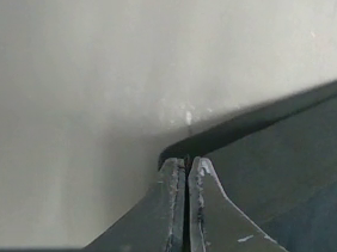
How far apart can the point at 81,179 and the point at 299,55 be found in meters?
0.12

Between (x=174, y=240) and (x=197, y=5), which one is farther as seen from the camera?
(x=197, y=5)

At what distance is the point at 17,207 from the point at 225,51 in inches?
4.24

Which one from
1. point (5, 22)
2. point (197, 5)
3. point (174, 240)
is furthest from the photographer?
point (197, 5)

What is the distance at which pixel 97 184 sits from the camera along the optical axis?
192 millimetres

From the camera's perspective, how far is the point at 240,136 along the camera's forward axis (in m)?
0.21

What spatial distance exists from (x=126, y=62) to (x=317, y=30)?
98 millimetres

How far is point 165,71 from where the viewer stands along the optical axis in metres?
0.20

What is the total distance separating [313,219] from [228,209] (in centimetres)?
14.9

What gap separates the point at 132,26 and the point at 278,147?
0.09m

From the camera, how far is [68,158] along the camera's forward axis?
0.19 meters

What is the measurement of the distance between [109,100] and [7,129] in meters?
0.04

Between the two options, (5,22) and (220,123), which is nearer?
(5,22)

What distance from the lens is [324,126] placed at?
0.23 metres

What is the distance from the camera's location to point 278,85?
0.719 feet

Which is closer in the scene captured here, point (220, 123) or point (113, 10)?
point (113, 10)

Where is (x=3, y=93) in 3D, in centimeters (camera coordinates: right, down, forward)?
(-6.1, -1.2, 17.4)

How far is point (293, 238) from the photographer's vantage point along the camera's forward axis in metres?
0.23

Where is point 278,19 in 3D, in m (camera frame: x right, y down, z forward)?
(0.052, -0.050, 0.215)

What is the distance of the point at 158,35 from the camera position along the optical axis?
0.19 m

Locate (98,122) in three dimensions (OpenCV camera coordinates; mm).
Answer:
(-28, -2, 189)

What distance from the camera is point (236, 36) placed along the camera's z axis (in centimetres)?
20.7

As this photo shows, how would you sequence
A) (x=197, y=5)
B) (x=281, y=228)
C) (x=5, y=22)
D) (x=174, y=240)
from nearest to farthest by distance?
(x=174, y=240) < (x=5, y=22) < (x=197, y=5) < (x=281, y=228)
